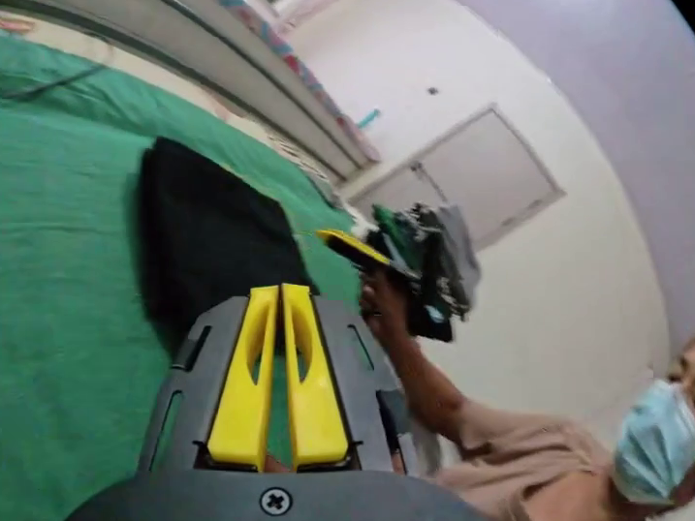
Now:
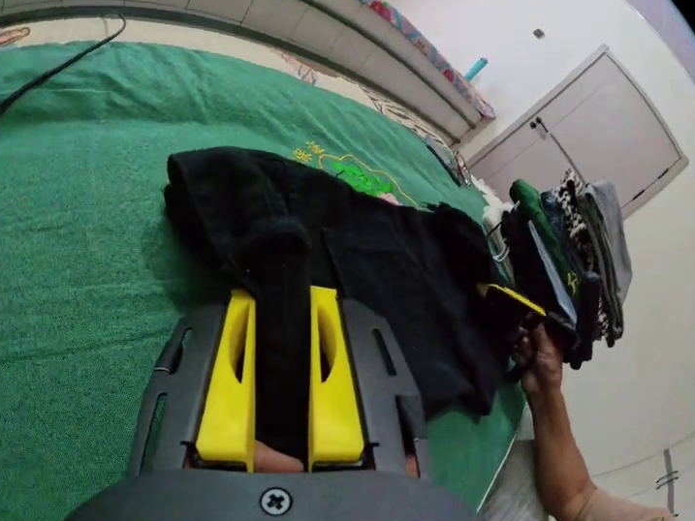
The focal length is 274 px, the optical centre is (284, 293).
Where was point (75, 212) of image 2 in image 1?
[97, 171]
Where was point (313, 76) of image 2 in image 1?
[226, 115]
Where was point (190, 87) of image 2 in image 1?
[153, 114]
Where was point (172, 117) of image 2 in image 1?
[141, 132]
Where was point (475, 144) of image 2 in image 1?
[359, 182]
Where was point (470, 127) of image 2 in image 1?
[357, 168]
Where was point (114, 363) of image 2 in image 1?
[125, 243]
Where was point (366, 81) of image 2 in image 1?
[271, 123]
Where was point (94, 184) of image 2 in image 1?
[105, 160]
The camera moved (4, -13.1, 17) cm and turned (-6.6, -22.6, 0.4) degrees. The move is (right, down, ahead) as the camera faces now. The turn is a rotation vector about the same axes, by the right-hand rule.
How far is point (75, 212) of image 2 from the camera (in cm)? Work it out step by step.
In image 1: (97, 171)
Lens distortion: too large to triangulate
Depth ≈ 16.6 cm
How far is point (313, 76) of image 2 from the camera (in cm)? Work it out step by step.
In image 1: (226, 115)
Lens distortion: too large to triangulate
Depth ≈ 54.2 cm
